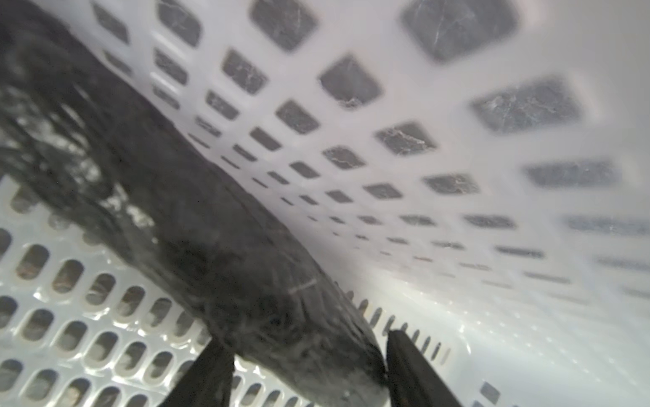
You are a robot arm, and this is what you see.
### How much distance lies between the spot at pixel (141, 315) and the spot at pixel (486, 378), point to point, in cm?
Around 16.8 cm.

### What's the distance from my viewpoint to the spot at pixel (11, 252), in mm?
Roughly 74 mm from the viewpoint.

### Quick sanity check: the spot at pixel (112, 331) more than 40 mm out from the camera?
yes

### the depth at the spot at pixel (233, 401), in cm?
11.2 cm or so.

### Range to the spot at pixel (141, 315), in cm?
9.2 cm from the camera.

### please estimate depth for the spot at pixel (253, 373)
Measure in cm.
It's roughly 11.3 cm from the lens.

